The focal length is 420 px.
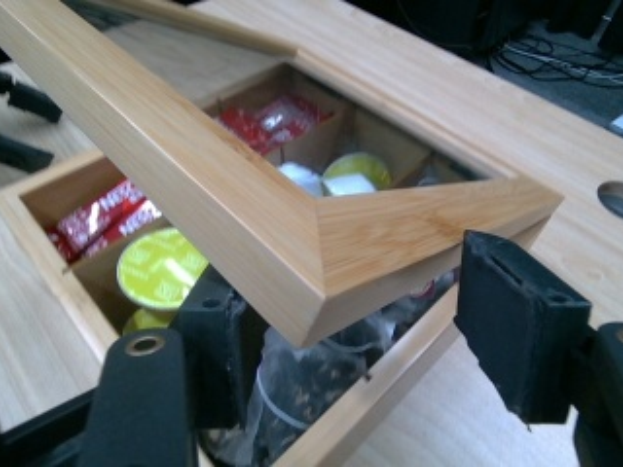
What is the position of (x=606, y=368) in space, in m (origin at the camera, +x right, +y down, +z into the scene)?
(0.042, 0.019, 0.059)

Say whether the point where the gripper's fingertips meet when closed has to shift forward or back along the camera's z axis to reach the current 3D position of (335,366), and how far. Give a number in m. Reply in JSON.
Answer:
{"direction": "forward", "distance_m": 0.084}

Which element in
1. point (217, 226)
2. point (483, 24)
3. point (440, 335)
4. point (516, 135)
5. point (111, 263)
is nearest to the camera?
point (217, 226)

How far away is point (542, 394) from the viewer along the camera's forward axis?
7.1 cm

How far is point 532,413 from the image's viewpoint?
0.236ft

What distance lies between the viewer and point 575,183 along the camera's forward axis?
0.362m

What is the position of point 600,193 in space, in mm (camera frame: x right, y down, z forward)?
(253, -35, 357)

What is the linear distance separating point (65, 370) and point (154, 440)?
250mm

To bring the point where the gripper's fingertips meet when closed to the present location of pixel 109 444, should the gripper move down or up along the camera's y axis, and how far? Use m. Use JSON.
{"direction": "down", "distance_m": 0.017}

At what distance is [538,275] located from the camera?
7.6cm

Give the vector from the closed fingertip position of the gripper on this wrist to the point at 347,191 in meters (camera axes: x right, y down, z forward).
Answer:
(0.009, -0.033, 0.151)

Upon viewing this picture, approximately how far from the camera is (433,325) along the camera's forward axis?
0.195 metres

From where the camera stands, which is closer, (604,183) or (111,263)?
(111,263)

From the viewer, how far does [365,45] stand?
0.503 m

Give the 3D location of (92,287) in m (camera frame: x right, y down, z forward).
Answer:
(-0.113, 0.028, 0.223)

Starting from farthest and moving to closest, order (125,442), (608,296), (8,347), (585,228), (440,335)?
1. (585,228)
2. (608,296)
3. (8,347)
4. (440,335)
5. (125,442)

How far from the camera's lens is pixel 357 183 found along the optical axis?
270 mm

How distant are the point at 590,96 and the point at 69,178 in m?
1.864

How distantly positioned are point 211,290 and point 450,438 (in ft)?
0.687

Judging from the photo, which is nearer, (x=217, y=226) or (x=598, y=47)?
(x=217, y=226)

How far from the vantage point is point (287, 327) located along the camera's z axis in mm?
77

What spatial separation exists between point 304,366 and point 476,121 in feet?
1.065

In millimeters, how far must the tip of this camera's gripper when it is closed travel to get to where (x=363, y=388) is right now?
88

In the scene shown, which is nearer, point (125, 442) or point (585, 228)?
point (125, 442)

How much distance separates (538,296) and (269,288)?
0.046 metres

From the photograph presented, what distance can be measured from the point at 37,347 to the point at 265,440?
0.563 feet

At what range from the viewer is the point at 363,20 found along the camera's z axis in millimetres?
543
